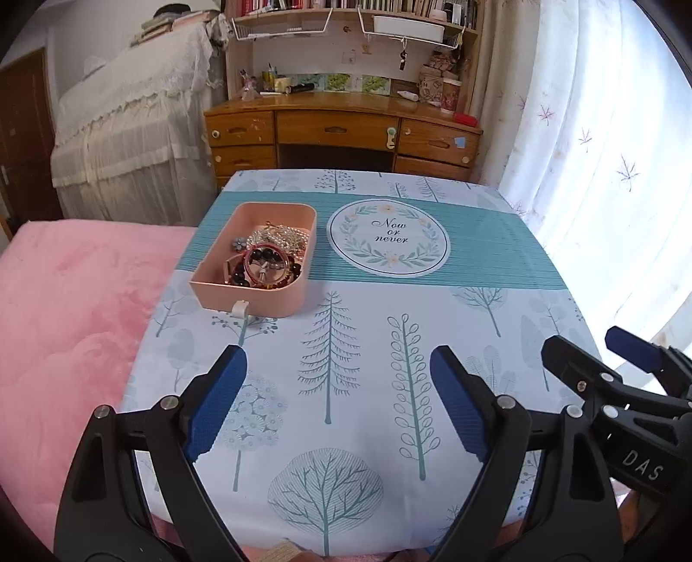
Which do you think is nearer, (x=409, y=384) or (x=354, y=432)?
(x=354, y=432)

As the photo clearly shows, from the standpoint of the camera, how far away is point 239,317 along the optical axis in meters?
0.278

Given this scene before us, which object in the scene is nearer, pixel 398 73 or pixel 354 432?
pixel 354 432

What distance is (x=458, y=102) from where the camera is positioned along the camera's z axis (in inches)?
39.16

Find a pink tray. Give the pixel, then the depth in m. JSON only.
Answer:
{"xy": [251, 298], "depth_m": 0.286}

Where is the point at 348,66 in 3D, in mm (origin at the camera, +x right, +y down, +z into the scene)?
(49, -1168, 1179)

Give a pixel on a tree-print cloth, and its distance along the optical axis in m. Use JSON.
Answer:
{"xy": [363, 346], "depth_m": 0.289}

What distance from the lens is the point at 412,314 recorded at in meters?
0.322

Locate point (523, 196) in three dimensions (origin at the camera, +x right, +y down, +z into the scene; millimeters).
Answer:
(596, -246, 684)

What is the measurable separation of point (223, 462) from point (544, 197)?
0.869 metres

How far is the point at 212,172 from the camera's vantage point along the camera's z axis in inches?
46.28

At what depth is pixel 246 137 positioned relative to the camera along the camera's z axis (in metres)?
0.994

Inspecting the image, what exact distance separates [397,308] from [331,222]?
0.197 m

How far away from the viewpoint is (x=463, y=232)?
454 millimetres

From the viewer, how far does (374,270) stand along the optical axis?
0.373m

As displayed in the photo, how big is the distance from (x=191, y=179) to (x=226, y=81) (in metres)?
0.562

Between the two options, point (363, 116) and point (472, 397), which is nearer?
point (472, 397)

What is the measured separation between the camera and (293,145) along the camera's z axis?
3.366ft

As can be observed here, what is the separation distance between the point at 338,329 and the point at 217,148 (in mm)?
1114

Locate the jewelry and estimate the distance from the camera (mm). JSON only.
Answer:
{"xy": [264, 259], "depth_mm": 349}
